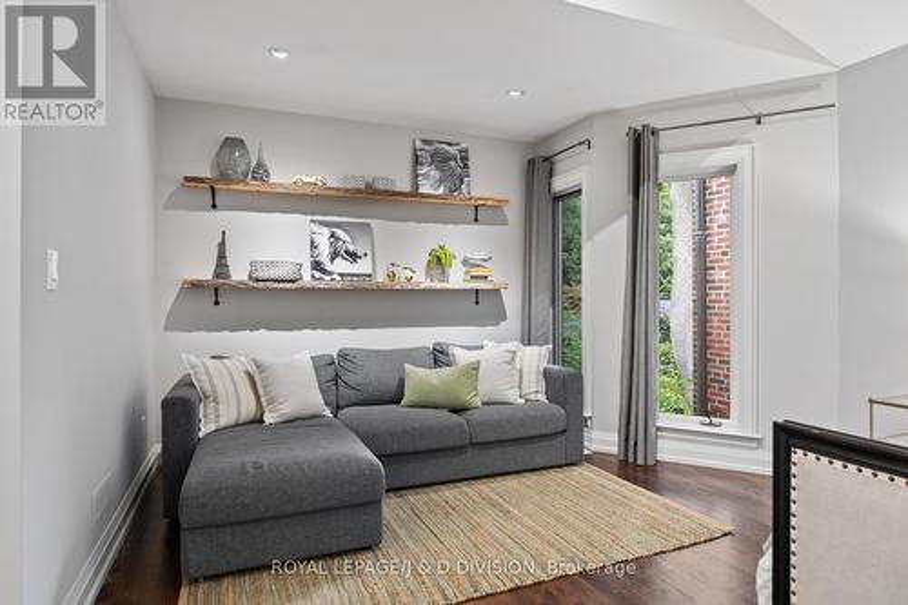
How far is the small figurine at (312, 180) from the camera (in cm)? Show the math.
Edge pixels: (292, 180), (328, 182)
Real size ≈ 26.7 cm
Size in pixels = sqrt((328 - 292)^2 + (182 - 180)^2) = 36 px
Focal length ≈ 530 px
Depth = focal length * real size / size in pixels = 530 * 26.7 / 36 = 393.1 cm
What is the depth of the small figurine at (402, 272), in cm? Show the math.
Edge pixels: (385, 271), (416, 275)
Real size ≈ 24.7 cm
Size in pixels = sqrt((416 - 385)^2 + (275 - 271)^2) = 31 px
Depth = focal length * real size / size in pixels = 530 * 24.7 / 31 = 422.3 cm
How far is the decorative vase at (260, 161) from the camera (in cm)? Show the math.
Edge pixels: (260, 142), (260, 182)
Real size ≈ 28.4 cm
Size in pixels = 182 - 142 = 40 px
Depth = focal length * real size / size in pixels = 530 * 28.4 / 40 = 376.3 cm
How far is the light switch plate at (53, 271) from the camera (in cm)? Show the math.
Edge pixels: (52, 249), (52, 290)
Real size ≈ 13.2 cm
Size in pixels = 290 - 249 = 41 px
Depth = focal length * real size / size in pixels = 530 * 13.2 / 41 = 170.6 cm
